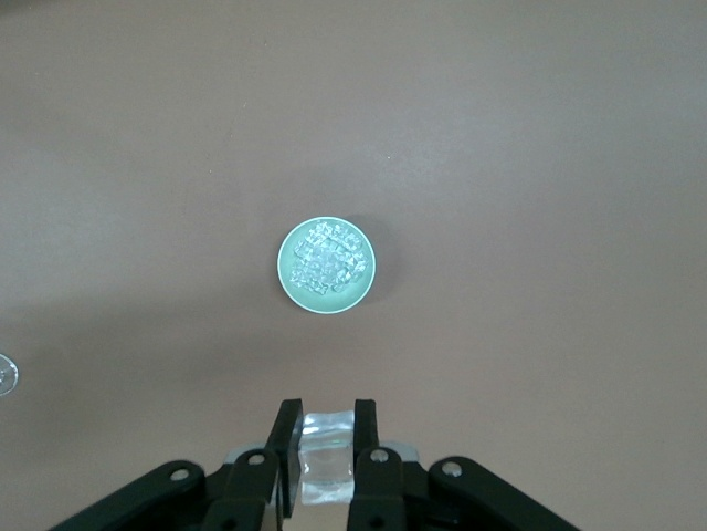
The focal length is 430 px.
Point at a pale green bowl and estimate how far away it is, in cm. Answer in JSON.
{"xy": [284, 251], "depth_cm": 59.5}
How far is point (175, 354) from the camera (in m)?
0.660
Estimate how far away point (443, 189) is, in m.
0.624
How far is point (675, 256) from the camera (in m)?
0.636
